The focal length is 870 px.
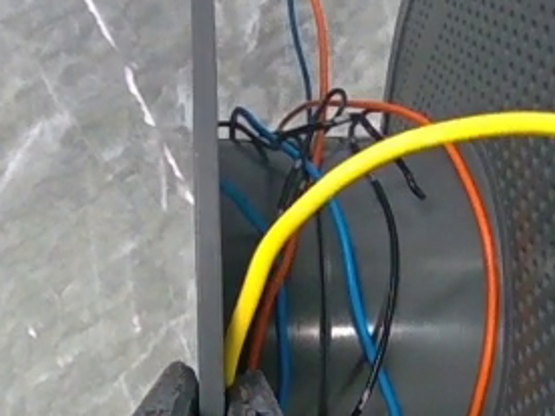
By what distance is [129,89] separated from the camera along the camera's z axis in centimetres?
41.6

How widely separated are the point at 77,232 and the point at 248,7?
137mm

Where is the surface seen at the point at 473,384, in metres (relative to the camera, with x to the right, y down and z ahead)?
(0.041, 0.037, 0.179)

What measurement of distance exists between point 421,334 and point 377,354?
0.01m

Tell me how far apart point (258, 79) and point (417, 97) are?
20.5 centimetres

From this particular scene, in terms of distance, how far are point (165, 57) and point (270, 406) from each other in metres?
0.32

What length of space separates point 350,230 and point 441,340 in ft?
0.10

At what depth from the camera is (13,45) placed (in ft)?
1.35

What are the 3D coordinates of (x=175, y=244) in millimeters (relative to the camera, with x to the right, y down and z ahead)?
(-48, 17, 405)

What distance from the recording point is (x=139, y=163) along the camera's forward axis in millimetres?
410

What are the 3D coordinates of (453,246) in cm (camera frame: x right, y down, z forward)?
(3.7, 0.8, 18.4)

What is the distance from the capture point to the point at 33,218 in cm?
39.9

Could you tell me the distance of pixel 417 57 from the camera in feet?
0.75

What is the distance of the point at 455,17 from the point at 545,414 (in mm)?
96

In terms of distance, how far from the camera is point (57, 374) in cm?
38.8

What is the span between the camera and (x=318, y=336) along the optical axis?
18.0cm

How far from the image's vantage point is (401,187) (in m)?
0.19

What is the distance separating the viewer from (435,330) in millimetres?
179
